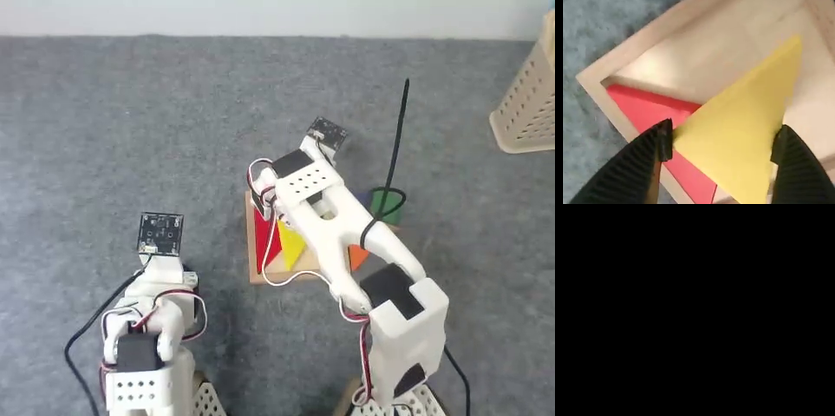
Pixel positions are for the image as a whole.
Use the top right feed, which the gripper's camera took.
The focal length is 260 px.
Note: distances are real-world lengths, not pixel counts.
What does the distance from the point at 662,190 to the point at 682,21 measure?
0.371 feet

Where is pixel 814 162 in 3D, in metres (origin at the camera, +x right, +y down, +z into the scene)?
(0.042, 0.022, 0.097)

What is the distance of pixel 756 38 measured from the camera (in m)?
0.124

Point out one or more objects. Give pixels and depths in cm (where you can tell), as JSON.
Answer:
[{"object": "square wooden tray", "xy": [688, 5], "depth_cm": 12.0}, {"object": "red triangle", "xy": [653, 111], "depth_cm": 14.7}, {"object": "large yellow triangle", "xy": [746, 123]}]

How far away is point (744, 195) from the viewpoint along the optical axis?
140 mm

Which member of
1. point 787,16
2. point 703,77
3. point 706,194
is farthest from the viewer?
point 706,194

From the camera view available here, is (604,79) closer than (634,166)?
No

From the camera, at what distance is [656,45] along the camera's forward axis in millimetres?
138

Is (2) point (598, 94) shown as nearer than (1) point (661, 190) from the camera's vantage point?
Yes

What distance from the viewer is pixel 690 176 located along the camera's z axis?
16.1cm

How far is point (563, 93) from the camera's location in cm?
16.5

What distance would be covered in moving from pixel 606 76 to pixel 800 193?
0.111 m

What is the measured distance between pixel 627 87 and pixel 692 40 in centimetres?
4.7

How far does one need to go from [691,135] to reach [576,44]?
0.274 feet

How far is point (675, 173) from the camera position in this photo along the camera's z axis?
0.535ft

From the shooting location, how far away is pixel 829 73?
124 mm

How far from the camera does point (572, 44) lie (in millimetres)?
146

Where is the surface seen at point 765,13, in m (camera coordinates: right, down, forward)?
(0.030, -0.041, 0.119)
